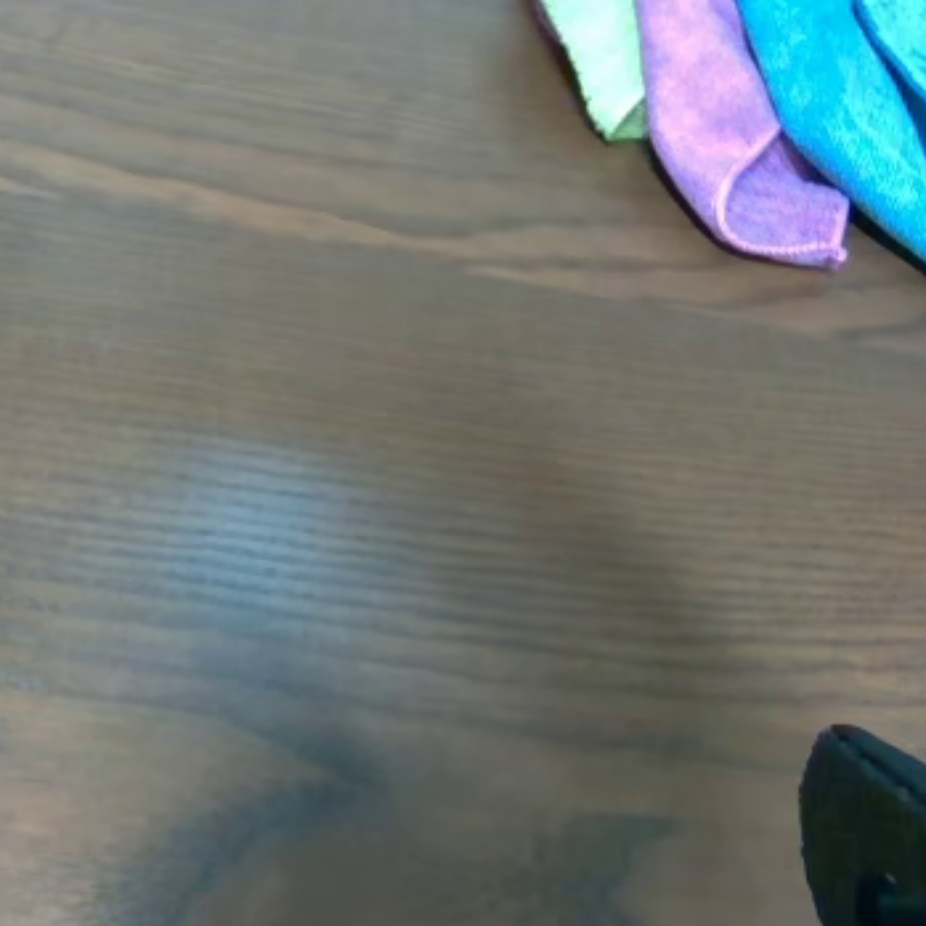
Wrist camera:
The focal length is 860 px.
The remaining forward travel before the fingers are even with the lime-green cloth at x=619, y=83 is 31.2cm.
The remaining forward travel before the fingers are even with the purple cloth at x=773, y=210 is 27.6cm.
In the end effector frame, the vertical misalignment between the approach axis and the purple cloth at x=773, y=210 is 2.5cm up.
In the end effector frame, the vertical misalignment between the approach axis and the lime-green cloth at x=619, y=83 is 7.1cm up.
From the hand's current position, the lime-green cloth at x=619, y=83 is to the right.
The lateral move that lines the hand up with the purple cloth at x=773, y=210 is 15.2cm to the right.
